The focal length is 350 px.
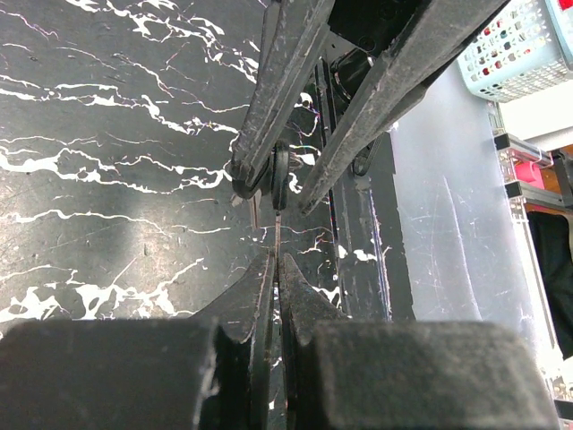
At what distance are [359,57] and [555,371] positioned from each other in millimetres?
682

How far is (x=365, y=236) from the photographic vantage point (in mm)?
425

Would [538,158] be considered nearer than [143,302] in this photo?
No

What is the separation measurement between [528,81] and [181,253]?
775 millimetres

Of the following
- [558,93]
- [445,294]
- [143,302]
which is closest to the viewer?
[143,302]

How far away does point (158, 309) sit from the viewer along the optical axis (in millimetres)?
268

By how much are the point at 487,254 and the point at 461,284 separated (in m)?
0.117

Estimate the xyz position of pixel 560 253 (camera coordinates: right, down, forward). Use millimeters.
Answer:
(824, 107, 1020)

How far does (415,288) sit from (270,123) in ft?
1.390

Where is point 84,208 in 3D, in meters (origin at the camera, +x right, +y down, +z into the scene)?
(-0.143, -0.007, 0.255)

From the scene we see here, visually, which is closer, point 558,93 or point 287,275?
point 287,275

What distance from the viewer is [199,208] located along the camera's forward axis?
0.308 meters

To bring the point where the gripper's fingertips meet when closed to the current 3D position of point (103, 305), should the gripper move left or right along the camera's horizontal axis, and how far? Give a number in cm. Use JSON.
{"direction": "left", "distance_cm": 12.3}

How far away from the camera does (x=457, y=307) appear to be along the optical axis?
1.668 ft

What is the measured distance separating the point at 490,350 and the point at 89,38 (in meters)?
0.348

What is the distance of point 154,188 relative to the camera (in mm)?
289

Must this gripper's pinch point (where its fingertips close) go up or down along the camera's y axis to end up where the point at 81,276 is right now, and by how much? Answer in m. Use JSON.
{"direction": "down", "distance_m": 0.022}

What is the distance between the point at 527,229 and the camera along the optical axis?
0.735m

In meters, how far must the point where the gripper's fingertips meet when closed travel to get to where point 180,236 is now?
0.164

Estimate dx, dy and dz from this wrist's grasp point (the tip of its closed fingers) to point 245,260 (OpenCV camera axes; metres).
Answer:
(-0.029, 0.020, 0.173)

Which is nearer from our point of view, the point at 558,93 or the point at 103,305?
the point at 103,305

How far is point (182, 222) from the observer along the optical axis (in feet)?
0.969

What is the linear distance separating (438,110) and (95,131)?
56.7 cm

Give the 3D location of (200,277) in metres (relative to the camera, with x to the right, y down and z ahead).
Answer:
(-0.066, 0.050, 0.294)

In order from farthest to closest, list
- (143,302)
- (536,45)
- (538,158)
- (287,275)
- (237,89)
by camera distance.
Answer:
(538,158)
(536,45)
(237,89)
(143,302)
(287,275)

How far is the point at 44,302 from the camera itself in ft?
0.747

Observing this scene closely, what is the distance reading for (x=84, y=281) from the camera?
244 millimetres
